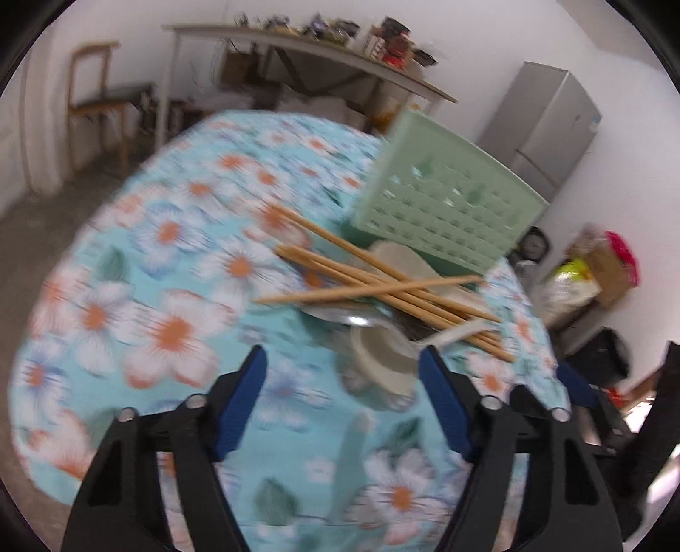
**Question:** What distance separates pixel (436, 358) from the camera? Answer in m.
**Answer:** 0.102 m

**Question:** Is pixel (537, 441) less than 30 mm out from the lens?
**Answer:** no

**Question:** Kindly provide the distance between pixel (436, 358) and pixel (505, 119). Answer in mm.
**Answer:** 2357 mm

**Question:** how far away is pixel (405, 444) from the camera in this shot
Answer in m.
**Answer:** 0.139 m

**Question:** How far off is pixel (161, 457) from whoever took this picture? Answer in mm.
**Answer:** 87 mm

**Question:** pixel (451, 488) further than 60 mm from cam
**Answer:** yes

